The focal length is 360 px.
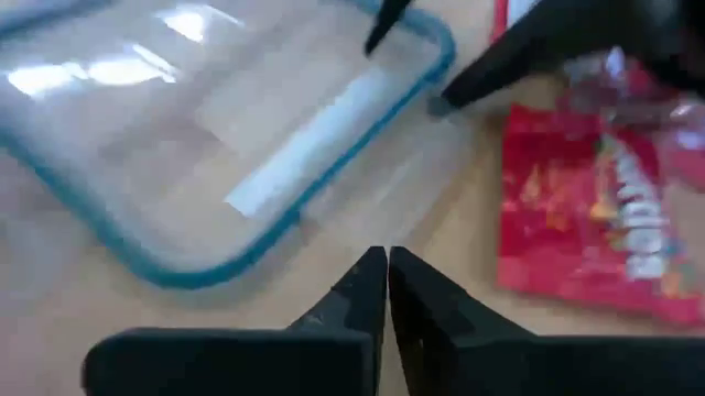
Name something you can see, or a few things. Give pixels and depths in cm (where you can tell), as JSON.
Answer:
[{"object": "red candy packet", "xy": [584, 220], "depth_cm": 11.9}, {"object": "wooden desk", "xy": [66, 319]}]

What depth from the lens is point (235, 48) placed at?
16.1 cm

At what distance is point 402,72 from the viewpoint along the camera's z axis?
0.519 ft

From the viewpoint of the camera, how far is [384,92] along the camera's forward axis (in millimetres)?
152

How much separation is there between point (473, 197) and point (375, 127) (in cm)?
4.7

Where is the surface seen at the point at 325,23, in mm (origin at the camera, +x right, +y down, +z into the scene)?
(-15, -86, 171)

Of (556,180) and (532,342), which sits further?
(556,180)

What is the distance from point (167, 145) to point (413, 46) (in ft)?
0.380

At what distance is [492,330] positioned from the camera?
2.27 inches

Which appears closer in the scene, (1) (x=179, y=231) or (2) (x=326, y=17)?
(1) (x=179, y=231)

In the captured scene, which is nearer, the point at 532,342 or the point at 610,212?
the point at 532,342

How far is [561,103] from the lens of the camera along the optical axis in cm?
14.5

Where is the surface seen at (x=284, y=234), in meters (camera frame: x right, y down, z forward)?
(-0.024, 0.012, 0.122)

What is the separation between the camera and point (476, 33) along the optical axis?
17.1cm

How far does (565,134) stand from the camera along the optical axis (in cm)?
13.6

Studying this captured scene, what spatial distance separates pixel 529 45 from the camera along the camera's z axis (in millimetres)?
125

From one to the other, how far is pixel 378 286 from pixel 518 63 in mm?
103

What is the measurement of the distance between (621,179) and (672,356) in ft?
0.376
